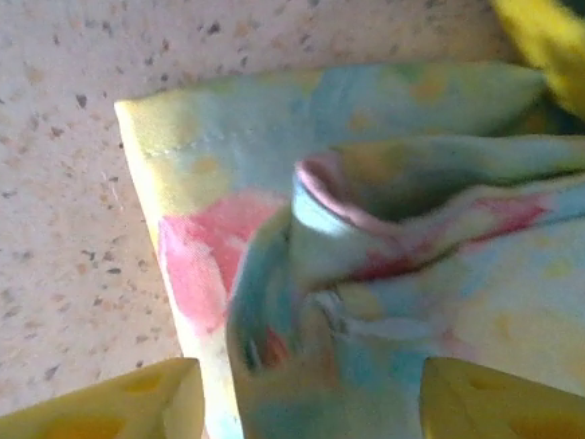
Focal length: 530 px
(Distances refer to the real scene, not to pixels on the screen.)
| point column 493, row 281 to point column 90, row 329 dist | 99 mm |
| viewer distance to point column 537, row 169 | 122 mm |
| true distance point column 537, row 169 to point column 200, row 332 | 88 mm |
